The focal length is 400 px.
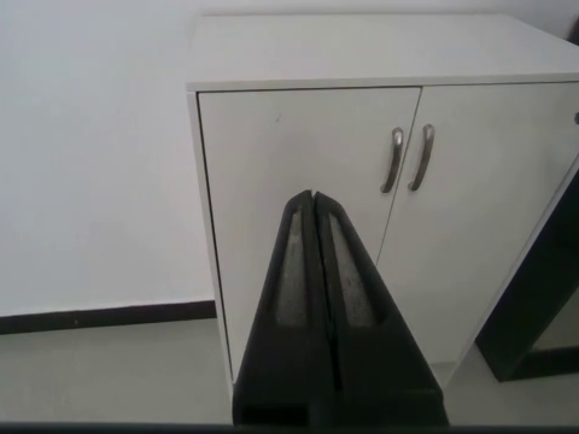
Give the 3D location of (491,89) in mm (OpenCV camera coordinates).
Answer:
(220, -139, 438)

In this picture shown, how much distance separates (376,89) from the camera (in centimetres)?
41.6

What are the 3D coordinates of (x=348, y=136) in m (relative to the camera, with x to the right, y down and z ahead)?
(0.065, -0.090, 0.446)

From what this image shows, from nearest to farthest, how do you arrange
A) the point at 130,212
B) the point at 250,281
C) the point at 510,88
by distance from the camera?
the point at 510,88 → the point at 250,281 → the point at 130,212

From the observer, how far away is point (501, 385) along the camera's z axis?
3.187 feet

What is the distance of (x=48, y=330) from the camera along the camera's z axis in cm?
99.2

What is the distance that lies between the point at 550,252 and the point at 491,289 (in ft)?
0.57

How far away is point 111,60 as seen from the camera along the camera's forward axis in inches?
24.47

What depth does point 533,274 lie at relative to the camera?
80.3cm

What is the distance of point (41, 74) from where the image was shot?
2.031 ft

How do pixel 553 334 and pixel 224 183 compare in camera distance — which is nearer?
pixel 224 183

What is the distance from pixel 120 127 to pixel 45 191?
0.21 m

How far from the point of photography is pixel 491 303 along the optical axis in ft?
2.32

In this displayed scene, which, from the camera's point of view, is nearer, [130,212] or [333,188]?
[333,188]

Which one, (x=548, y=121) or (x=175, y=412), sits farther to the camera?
(x=175, y=412)

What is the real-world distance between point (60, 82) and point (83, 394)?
0.69 m

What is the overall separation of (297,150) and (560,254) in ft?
1.93

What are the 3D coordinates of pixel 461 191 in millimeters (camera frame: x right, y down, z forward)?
(227, -34, 529)

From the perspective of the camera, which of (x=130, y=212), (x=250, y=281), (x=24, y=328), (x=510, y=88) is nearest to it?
(x=510, y=88)

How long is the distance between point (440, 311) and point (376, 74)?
47.1cm

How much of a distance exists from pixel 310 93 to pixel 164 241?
22.75 inches

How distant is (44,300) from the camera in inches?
36.90

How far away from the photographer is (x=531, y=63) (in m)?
0.46
